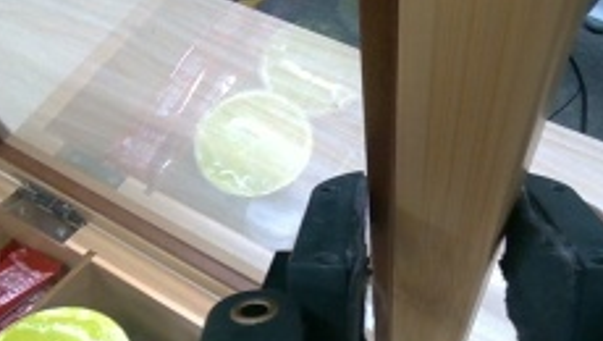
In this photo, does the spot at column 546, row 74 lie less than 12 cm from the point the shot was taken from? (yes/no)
Yes

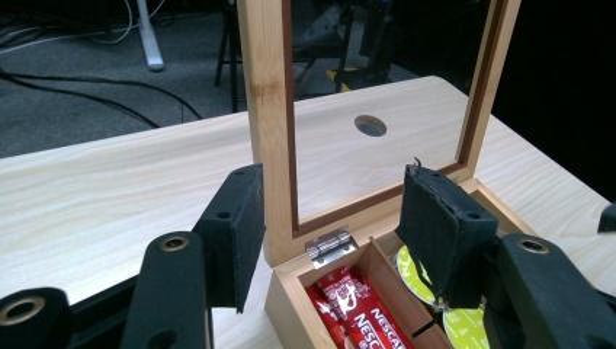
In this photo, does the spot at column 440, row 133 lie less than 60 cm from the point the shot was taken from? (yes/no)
Yes

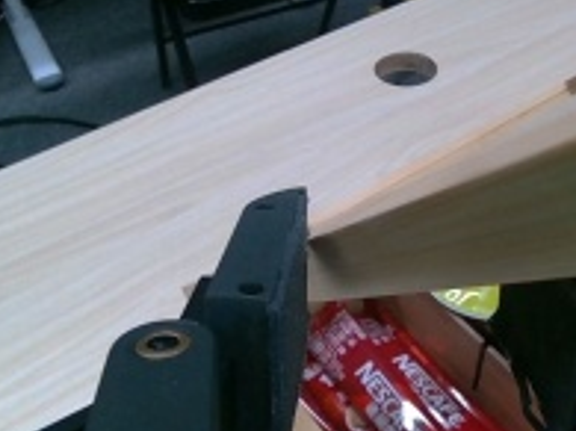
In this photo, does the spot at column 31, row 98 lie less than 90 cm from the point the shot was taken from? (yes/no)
No

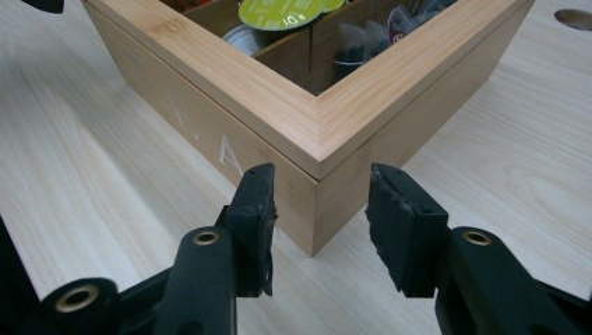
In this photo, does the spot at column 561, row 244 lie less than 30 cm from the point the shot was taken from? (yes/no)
Yes

